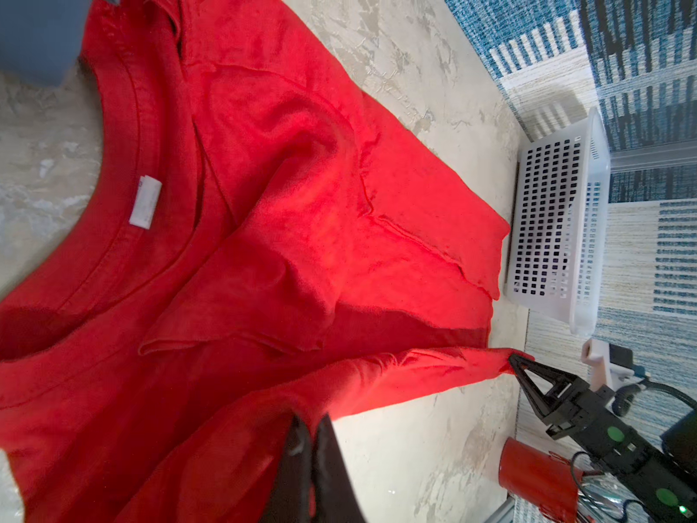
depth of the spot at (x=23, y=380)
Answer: 10.7 centimetres
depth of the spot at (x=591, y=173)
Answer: 69.9 centimetres
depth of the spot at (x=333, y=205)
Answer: 22.1 centimetres
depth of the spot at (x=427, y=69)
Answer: 35.9 centimetres
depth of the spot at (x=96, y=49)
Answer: 12.4 centimetres
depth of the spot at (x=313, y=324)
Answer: 22.3 centimetres
